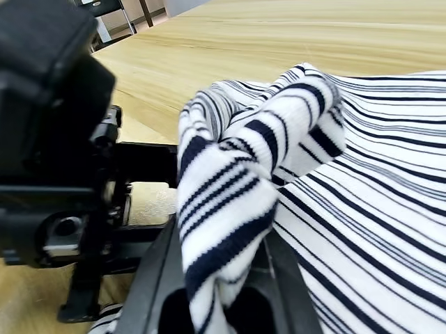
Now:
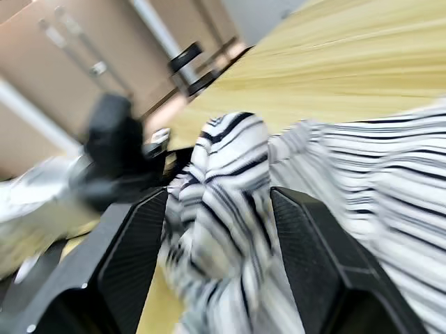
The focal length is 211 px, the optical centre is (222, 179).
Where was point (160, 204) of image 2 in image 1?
on the gripper
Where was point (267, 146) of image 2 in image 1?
moved
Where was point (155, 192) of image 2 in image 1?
on the gripper
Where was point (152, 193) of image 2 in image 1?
on the gripper
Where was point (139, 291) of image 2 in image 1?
on the gripper
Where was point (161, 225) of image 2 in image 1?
on the gripper
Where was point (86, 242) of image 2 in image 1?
on the gripper
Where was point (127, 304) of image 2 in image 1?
on the gripper
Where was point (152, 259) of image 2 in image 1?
on the gripper
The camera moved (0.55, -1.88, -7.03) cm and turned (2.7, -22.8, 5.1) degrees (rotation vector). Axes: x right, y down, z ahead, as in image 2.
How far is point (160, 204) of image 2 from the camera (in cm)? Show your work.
Same point in image 1: it moves with the camera, so can't triangulate
Depth by eye ~ 9.7 cm
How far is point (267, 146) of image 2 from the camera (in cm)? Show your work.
Same point in image 1: it moved, so can't triangulate
Depth by eye ~ 12.5 cm
